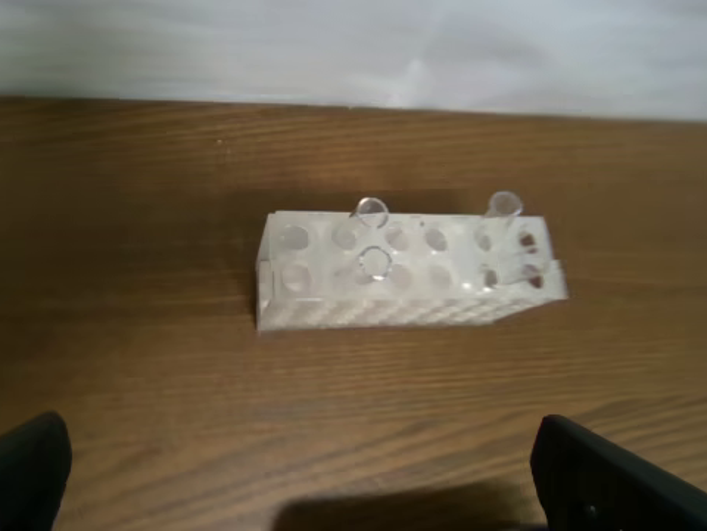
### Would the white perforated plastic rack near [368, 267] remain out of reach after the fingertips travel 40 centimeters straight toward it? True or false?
false

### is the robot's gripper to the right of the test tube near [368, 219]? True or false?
false

